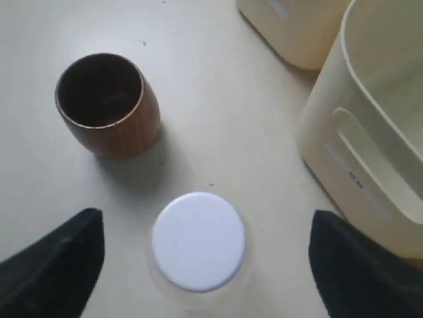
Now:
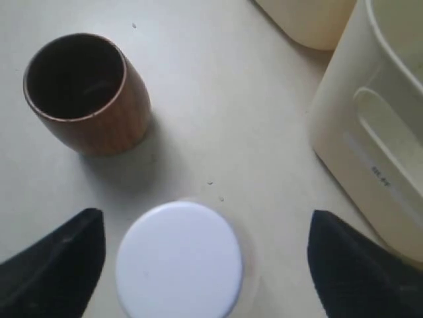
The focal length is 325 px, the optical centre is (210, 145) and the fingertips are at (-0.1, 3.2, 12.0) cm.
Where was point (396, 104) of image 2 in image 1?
[365, 122]
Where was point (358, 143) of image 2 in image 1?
[337, 152]
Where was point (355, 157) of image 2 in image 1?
[335, 163]
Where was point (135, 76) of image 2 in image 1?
[150, 91]
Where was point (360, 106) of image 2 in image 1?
[338, 123]
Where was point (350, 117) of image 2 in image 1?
[330, 130]
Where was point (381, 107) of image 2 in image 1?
[354, 124]
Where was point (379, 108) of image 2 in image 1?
[353, 125]
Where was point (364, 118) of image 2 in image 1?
[341, 132]
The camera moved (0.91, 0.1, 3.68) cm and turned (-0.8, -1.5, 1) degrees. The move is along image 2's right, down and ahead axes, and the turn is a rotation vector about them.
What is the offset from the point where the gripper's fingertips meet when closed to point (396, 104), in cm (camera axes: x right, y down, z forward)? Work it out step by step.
Same point in image 1: (365, 122)
Lens distortion: small
Corrected for the turn = (365, 122) rotated by (0.8, 1.5, -1) degrees = (375, 114)
Disparity in x = 375 - 396 = -21 px
Pixels from centre = 375 - 210 = 165 px
Depth = (focal length * move right - pixels from centre * move ahead) / disparity = (325 * 0.91 - 165 * 3.68) / (-21) = (295.75 - 607.2) / (-21) = -311.45 / (-21) = 14.8 cm
Right of the camera = (x - centre x) * depth / focal length = (396 - 210) * 14.8 / 325 = 8.5 cm
Down from the camera = (y - centre y) * depth / focal length = (104 - 145) * 14.8 / 325 = -1.9 cm
Offset = (right, down, depth) - fingertips = (8.5, -1.9, 14.8) - (-0.1, 3.2, 12.0) = (8.6, -5.1, 2.8) cm
If I closed now, would that point be between the fingertips? no
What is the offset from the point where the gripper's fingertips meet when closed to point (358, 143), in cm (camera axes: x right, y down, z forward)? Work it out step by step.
Same point in image 1: (337, 152)
Lens distortion: small
Corrected for the turn = (337, 152) rotated by (0.8, 1.5, -1) degrees = (347, 145)
Disparity in x = 347 - 358 = -11 px
Pixels from centre = 347 - 210 = 137 px
Depth = (focal length * move right - pixels from centre * move ahead) / disparity = (325 * 0.91 - 137 * 3.68) / (-11) = (295.75 - 504.16) / (-11) = -208.41 / (-11) = 18.9 cm
Right of the camera = (x - centre x) * depth / focal length = (358 - 210) * 18.9 / 325 = 8.6 cm
Down from the camera = (y - centre y) * depth / focal length = (143 - 145) * 18.9 / 325 = -0.1 cm
Offset = (right, down, depth) - fingertips = (8.6, -0.1, 18.9) - (-0.1, 3.2, 12.0) = (8.7, -3.3, 6.9) cm
If I closed now, would that point be between the fingertips? no
